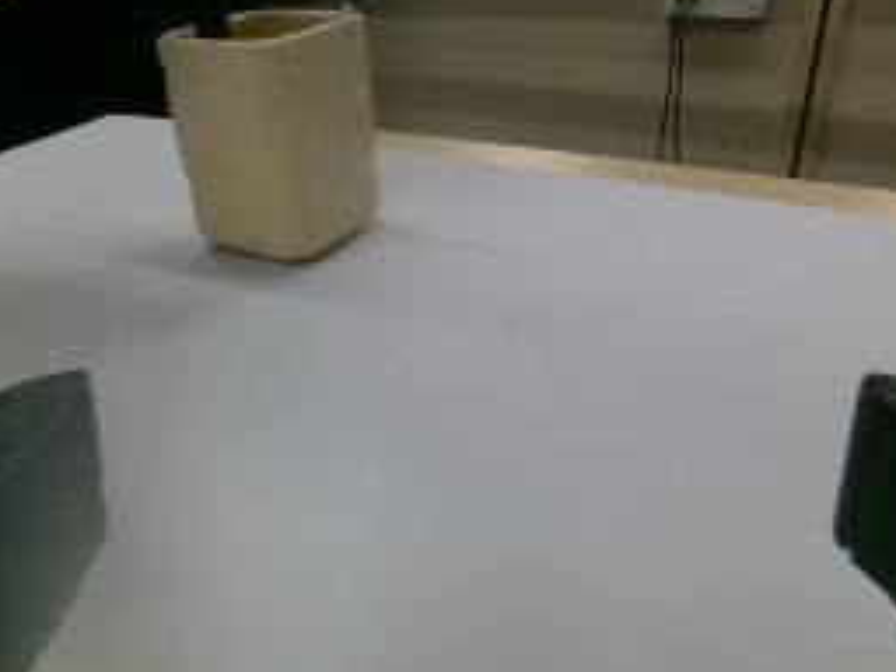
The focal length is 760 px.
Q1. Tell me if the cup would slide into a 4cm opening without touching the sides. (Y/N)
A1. N

